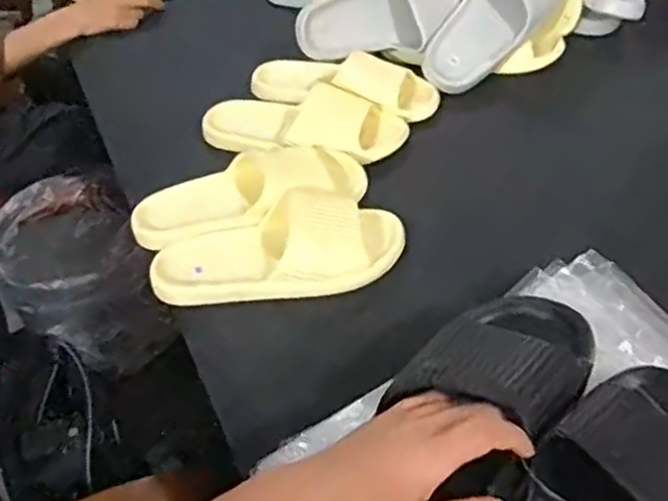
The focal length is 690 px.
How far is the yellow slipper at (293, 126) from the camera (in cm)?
83.3
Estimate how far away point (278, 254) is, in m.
0.635
